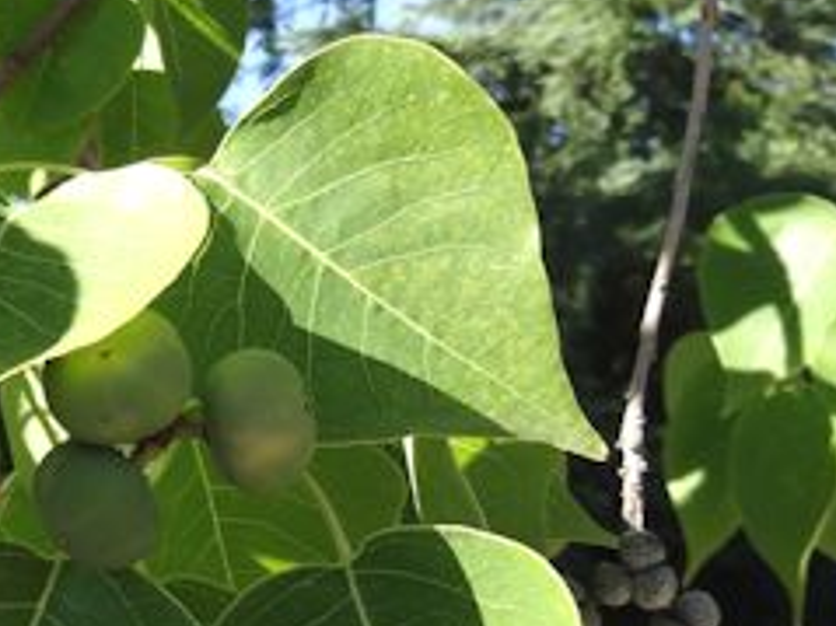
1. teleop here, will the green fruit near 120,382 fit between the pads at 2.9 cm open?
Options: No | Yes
Yes
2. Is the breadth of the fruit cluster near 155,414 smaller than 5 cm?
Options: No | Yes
Yes
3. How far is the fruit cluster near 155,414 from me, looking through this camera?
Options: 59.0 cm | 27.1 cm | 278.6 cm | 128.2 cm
27.1 cm
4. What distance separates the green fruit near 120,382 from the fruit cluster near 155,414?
0.5 cm
